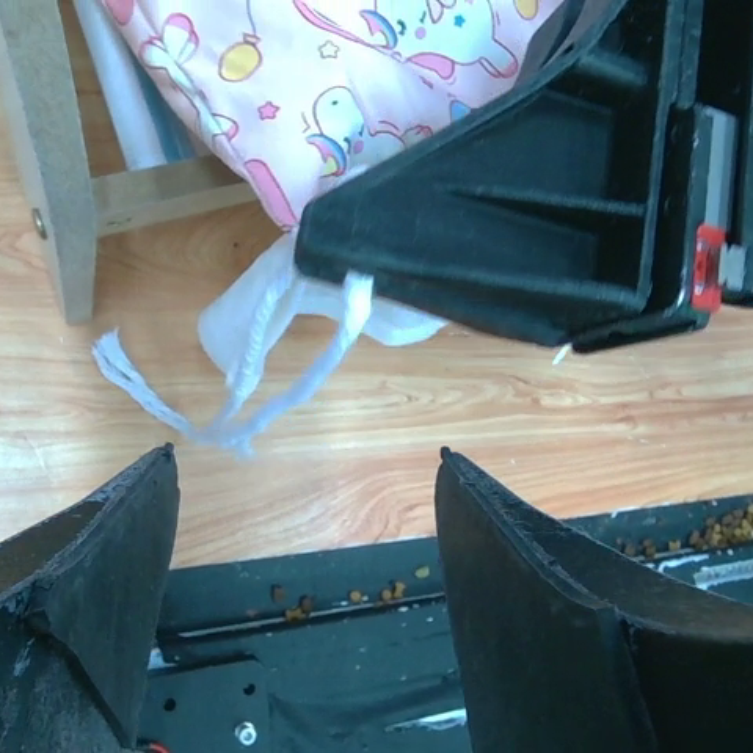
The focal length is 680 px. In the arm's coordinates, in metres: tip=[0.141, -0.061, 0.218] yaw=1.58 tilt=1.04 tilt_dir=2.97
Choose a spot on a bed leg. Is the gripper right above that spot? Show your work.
Bed leg: at (21, 32)
Spot straight below the gripper: (186, 463)
Error right in the picture ≈ -0.064 m
Error up in the picture ≈ 0.090 m
Picture right, in the arm's axes = (cos(yaw), sin(yaw)) = (cos(1.58), sin(1.58)) = (-0.009, 1.000)
Picture up, in the arm's axes = (-sin(yaw), cos(yaw)) = (-1.000, -0.009)
Move = error right × picture right + error up × picture up = -0.064 × (-0.009, 1.000) + 0.090 × (-1.000, -0.009) = (-0.089, -0.065) m
Goal = tip + move = (0.141, -0.061) + (-0.089, -0.065) = (0.052, -0.126) m
Length of the move = √((-0.089)² + (-0.065)²) = 0.110 m
Lined up (within 0.02 m)? 0.110 ≥ 0.02, so no
